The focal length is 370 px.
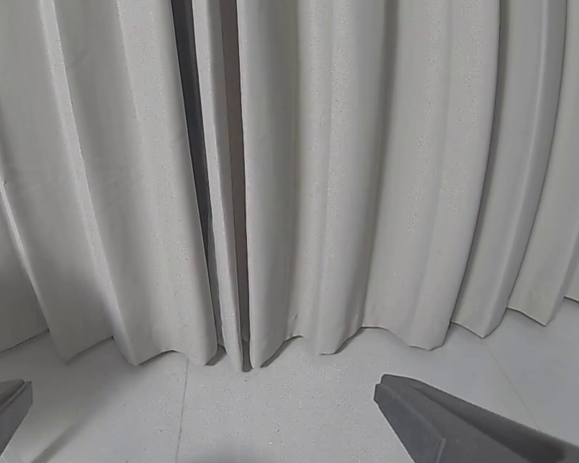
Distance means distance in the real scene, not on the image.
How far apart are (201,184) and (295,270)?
0.303 m

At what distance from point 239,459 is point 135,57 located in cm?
81.3

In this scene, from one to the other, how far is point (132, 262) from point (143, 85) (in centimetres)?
38.4

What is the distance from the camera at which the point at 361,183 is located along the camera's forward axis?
757 millimetres

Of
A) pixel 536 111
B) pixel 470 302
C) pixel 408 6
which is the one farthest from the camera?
pixel 470 302

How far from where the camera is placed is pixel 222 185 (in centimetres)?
65.0

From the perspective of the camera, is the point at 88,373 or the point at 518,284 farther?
the point at 518,284

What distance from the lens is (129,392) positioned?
0.816m

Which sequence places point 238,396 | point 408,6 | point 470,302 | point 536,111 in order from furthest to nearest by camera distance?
point 470,302
point 238,396
point 536,111
point 408,6

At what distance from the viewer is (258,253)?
2.475ft

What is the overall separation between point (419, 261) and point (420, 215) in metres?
0.113

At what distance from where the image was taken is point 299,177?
76.9cm

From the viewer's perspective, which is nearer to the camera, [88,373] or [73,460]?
[73,460]

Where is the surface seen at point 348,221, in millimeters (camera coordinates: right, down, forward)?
(124, -20, 790)

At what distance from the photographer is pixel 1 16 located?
49.5 centimetres

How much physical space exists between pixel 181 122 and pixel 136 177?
0.560 ft

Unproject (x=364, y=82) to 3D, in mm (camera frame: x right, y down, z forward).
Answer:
(144, -268, 660)

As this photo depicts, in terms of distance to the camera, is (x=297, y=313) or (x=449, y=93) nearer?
(x=449, y=93)

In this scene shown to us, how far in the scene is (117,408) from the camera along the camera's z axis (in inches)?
30.24

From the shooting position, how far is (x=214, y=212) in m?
0.680

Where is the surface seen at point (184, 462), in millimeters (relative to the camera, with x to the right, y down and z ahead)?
(-192, 478, 678)

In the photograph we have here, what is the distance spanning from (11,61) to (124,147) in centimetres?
29.3

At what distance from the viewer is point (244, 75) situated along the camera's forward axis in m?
0.583
